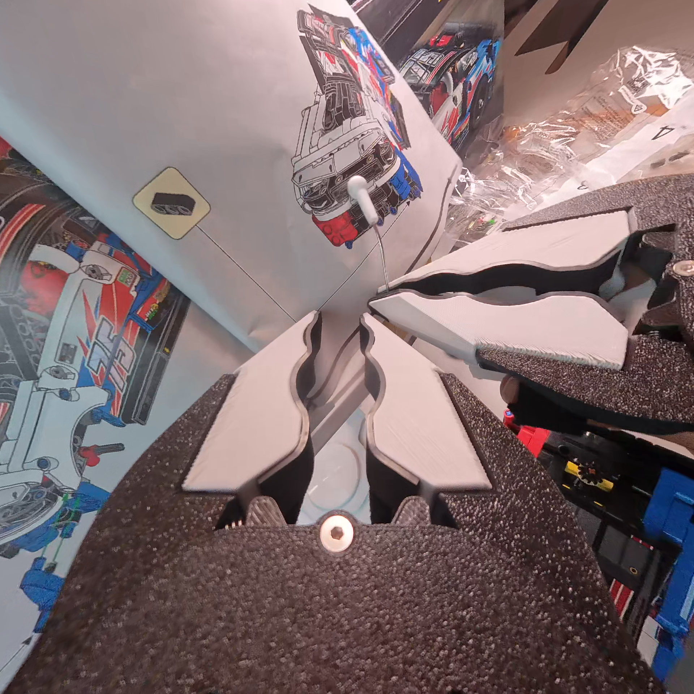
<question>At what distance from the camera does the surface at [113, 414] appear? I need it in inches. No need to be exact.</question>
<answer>5 inches</answer>
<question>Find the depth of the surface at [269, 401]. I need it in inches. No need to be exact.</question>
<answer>3 inches</answer>
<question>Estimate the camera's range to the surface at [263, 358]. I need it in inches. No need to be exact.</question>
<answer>4 inches</answer>
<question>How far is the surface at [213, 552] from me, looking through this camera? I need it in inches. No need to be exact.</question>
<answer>2 inches</answer>
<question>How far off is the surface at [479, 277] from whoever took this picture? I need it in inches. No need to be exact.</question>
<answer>5 inches</answer>
